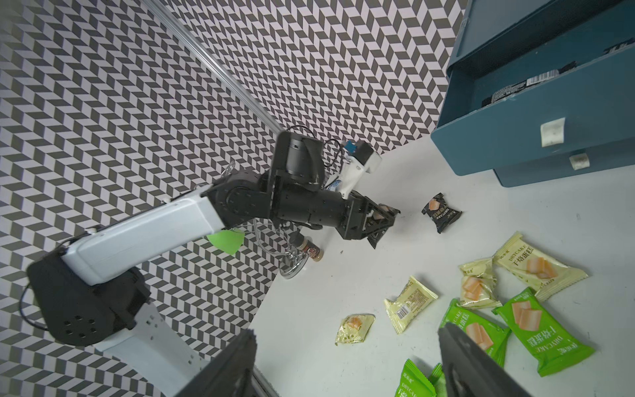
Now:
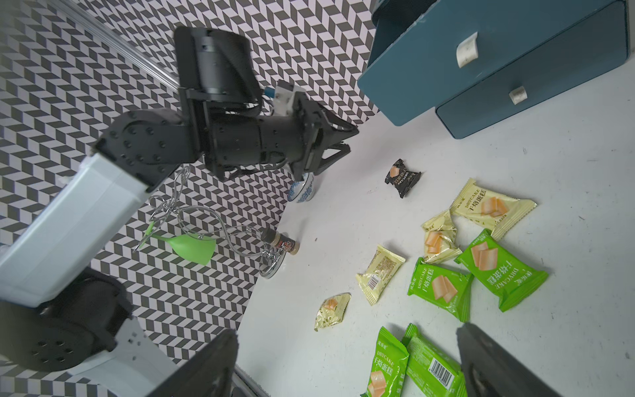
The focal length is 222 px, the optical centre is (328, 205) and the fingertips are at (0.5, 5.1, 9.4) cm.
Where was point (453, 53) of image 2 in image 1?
[537, 132]
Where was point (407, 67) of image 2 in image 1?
[484, 132]
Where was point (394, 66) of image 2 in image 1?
[470, 129]
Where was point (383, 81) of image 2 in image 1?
[455, 139]
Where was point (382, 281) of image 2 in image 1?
[412, 313]
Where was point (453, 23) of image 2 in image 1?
[543, 106]
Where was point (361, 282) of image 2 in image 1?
[389, 309]
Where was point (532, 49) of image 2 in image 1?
[616, 140]
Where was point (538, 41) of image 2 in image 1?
[624, 135]
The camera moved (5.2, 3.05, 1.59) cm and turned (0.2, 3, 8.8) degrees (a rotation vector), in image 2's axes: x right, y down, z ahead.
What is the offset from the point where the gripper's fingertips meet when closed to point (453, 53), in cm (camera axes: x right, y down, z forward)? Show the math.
Same point in image 1: (537, 132)
Lens distortion: small, but non-square pixels can throw off triangulation
Estimated depth ≈ 18.0 cm
Right of the camera ≈ 10.1 cm
Down from the camera ≈ -11.6 cm
From the fingertips = (right, down, depth) − fingertips = (10.1, -11.6, 18.0) − (0.5, 5.1, 9.4) = (9.6, -16.7, 8.6) cm
Would the fingertips close on that exact spot? no
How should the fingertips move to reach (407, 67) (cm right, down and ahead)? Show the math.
Same point in image 1: (484, 132)
Lens distortion: small
Without the rotation = (484, 132) rotated by (-0.2, -3, -8.8) degrees = (455, 114)
Parallax in x = 455 − 407 = 48 px
Pixels from centre = 455 − 328 = 127 px
Depth = (focal length × move right − pixels from centre × move ahead) / parallax = (222 × 5.2 − 127 × 1.59) / 48 = (1154.4 − 201.93) / 48 = 952.47 / 48 = 19.8 cm
Right of the camera ≈ 7.0 cm
Down from the camera ≈ -11.5 cm
From the fingertips = (right, down, depth) − fingertips = (7.0, -11.5, 19.8) − (0.5, 5.1, 9.4) = (6.5, -16.6, 10.4) cm
Would the fingertips close on that exact spot? no
